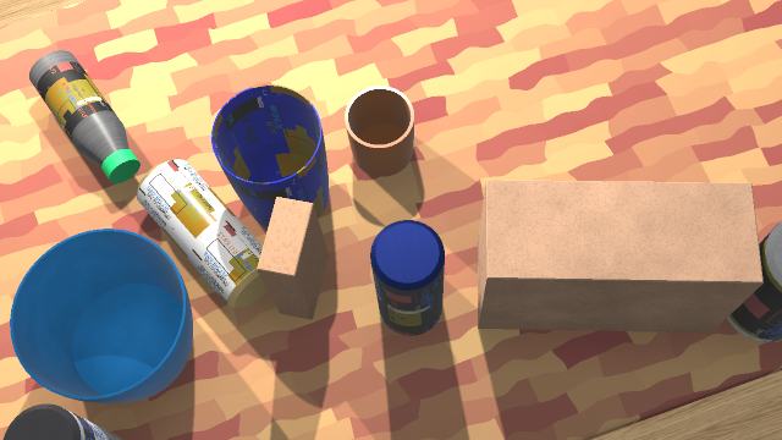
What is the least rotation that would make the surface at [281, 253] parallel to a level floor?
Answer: 0°
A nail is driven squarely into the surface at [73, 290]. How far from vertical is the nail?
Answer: 78°
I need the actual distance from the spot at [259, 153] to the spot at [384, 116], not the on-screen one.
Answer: 11.5 centimeters
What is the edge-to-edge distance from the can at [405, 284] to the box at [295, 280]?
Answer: 5.1 centimeters
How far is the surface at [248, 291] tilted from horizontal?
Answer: 89°
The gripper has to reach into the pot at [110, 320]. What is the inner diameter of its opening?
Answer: 12.8 centimeters
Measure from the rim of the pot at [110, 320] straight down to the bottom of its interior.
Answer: 8.7 centimeters
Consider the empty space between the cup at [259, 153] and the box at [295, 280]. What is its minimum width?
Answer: 1.0 centimeters
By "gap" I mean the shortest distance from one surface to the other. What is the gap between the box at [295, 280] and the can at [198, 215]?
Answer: 0.5 centimeters
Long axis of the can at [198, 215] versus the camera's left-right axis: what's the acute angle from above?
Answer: 48°
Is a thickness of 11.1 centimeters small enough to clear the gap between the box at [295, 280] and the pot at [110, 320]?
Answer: no
